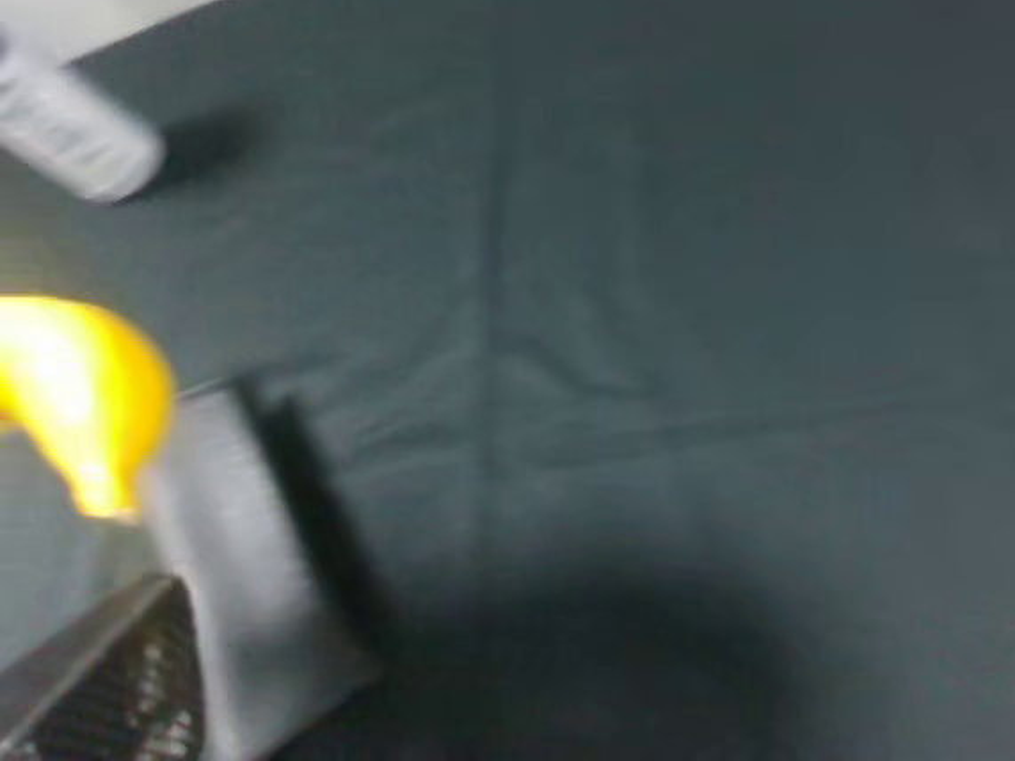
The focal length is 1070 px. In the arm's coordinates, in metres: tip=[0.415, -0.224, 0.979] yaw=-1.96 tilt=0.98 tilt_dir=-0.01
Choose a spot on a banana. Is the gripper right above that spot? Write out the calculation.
Banana: at (89, 386)
Going straight down, the gripper lands: below the picture
Offset right in the picture ≈ -0.192 m
Offset up in the picture ≈ 0.103 m
Picture right, in the arm's axes = (cos(yaw), sin(yaw)) = (cos(-1.96), sin(-1.96)) = (-0.379, -0.925)
Picture up, in the arm's axes = (-sin(yaw), cos(yaw)) = (0.925, -0.379)
Move = offset right × picture right + offset up × picture up = -0.192 × (-0.379, -0.925) + 0.103 × (0.925, -0.379) = (0.168, 0.139) m
Goal = tip + move = (0.415, -0.224) + (0.168, 0.139) = (0.583, -0.085) m
Distance to move = √(0.168² + 0.139²) = 0.218 m
Lined up (within 0.02 m)? 0.218 ≥ 0.02, so no
